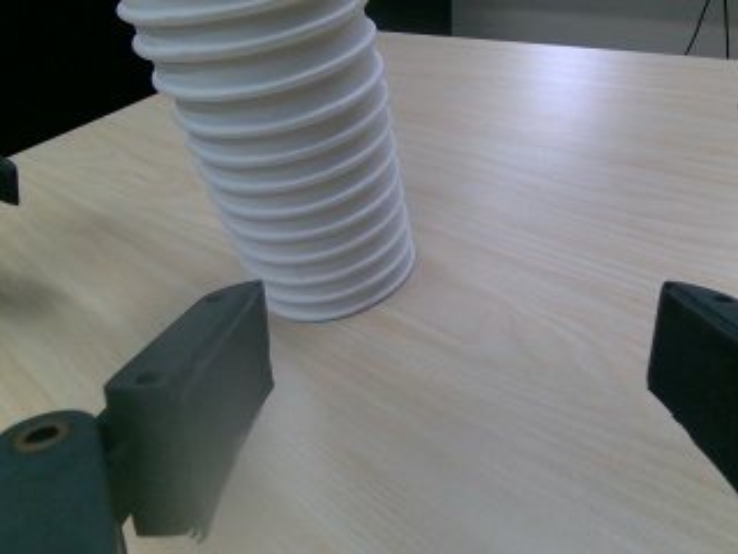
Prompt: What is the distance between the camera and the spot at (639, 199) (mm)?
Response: approx. 264 mm

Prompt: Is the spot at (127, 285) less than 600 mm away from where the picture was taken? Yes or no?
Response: yes

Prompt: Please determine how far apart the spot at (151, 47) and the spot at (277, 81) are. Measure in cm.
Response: approx. 4.4 cm

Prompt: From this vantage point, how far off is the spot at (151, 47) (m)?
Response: approx. 0.174 m

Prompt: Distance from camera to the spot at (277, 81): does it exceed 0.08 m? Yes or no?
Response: yes

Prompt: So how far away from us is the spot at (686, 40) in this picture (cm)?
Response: approx. 128.3 cm

